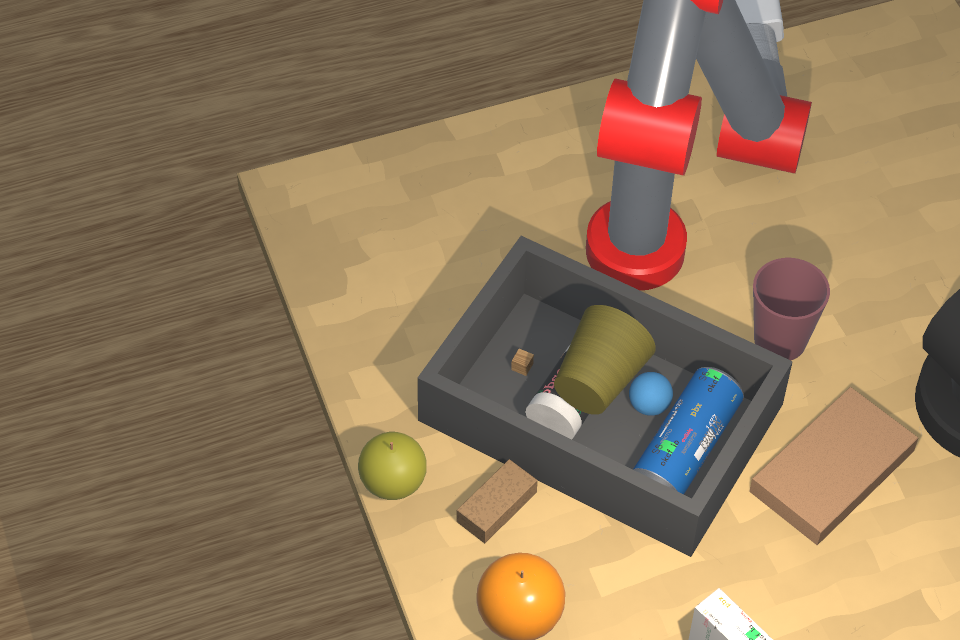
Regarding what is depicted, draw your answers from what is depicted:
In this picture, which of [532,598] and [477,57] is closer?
[532,598]

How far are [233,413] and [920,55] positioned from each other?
125.2cm

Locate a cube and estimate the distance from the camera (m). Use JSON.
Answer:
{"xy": [522, 362], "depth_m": 2.134}

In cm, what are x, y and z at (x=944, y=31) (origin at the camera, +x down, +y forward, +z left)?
(-32.5, 242.9, -52.3)

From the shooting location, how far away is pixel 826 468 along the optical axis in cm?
205.9

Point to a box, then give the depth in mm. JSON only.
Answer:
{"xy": [833, 465], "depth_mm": 2061}

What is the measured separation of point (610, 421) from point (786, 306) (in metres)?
0.221

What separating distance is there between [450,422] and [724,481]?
271mm

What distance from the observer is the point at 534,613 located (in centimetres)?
192.4

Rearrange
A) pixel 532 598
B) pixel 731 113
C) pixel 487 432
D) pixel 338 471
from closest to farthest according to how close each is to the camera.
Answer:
pixel 532 598
pixel 487 432
pixel 731 113
pixel 338 471

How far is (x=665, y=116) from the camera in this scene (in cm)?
203.9

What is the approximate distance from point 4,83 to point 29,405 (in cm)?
65.1

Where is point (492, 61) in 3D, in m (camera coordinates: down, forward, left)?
(-0.434, 3.628, -0.021)

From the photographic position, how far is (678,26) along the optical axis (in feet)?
6.634

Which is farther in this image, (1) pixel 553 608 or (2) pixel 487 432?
(2) pixel 487 432

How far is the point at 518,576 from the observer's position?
1931 mm

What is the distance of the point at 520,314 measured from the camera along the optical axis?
2.189 m

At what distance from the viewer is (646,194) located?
2.115 metres

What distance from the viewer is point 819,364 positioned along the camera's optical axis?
7.089ft
